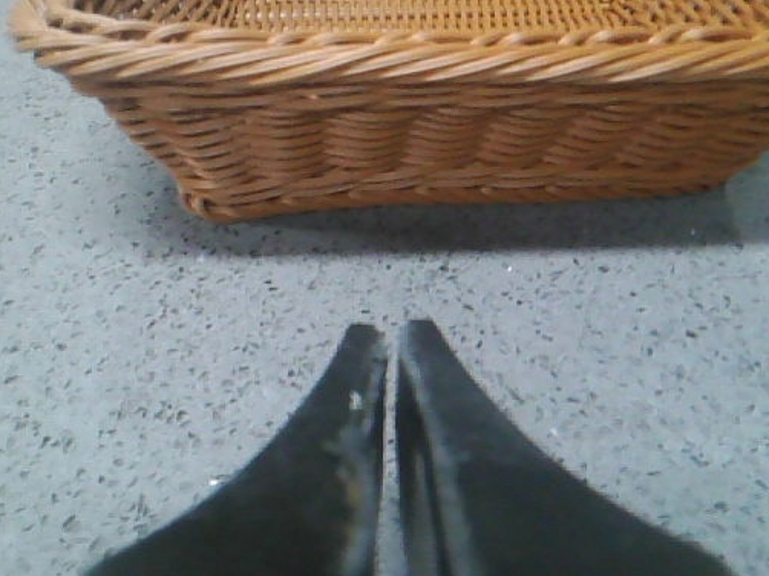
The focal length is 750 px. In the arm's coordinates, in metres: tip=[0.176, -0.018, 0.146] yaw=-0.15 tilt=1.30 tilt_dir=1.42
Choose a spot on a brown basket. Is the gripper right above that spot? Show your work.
Brown basket: pixel (434, 62)
Where the gripper would land: (373, 566)
Offset right in the picture ≈ 0.009 m
Offset up in the picture ≈ 0.084 m
Picture right, in the arm's axes = (cos(yaw), sin(yaw)) = (cos(-0.15), sin(-0.15)) = (0.989, -0.149)
Picture up, in the arm's axes = (-sin(yaw), cos(yaw)) = (0.149, 0.989)
Move = offset right × picture right + offset up × picture up = 0.009 × (0.989, -0.149) + 0.084 × (0.149, 0.989) = (0.021, 0.082) m
Goal = tip + move = (0.176, -0.018) + (0.021, 0.082) = (0.197, 0.064) m
Length of the move = √(0.021² + 0.082²) = 0.085 m
Lined up (within 0.02 m)? 0.085 ≥ 0.02, so no
